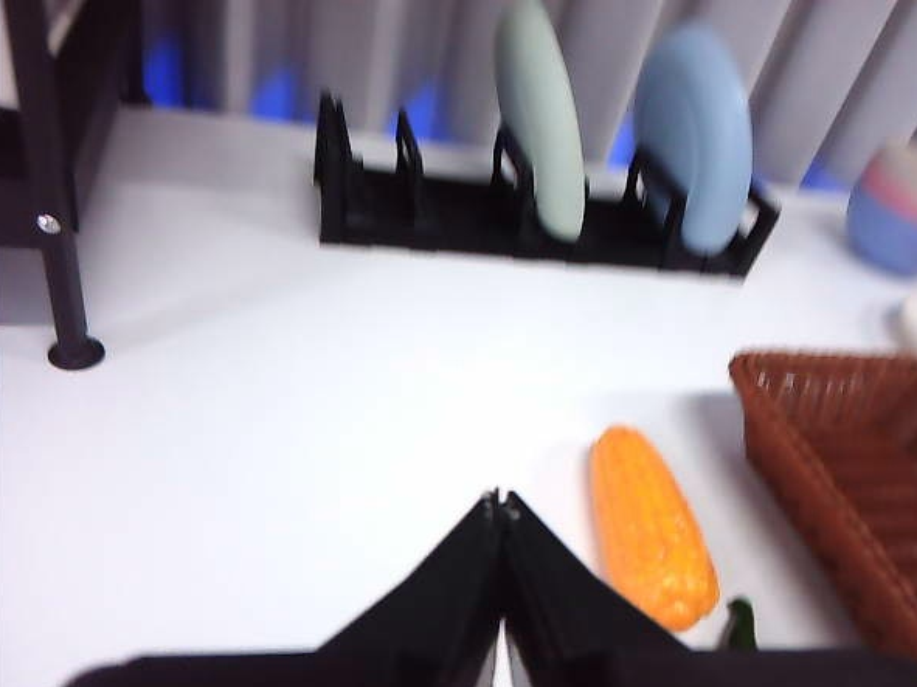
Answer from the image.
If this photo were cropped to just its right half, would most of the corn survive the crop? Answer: yes
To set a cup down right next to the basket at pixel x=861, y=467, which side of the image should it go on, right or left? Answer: right
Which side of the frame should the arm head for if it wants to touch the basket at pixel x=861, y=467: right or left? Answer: right
